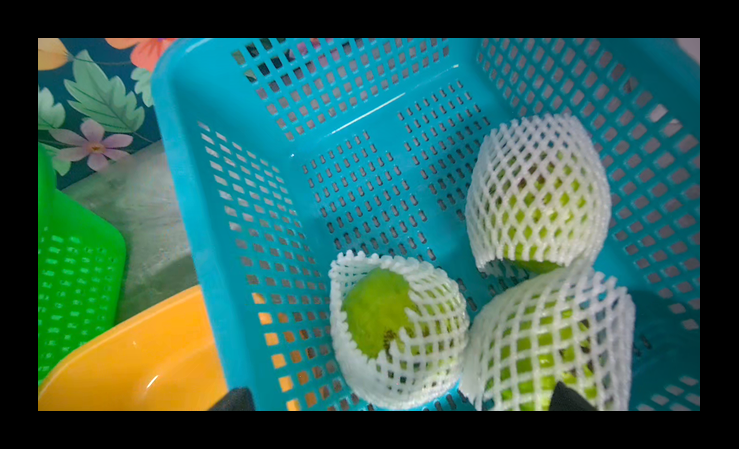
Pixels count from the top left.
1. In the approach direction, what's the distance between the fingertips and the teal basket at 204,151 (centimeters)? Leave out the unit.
12
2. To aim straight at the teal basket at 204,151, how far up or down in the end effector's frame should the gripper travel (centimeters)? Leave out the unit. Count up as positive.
+4
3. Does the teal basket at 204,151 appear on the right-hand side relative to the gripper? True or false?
false
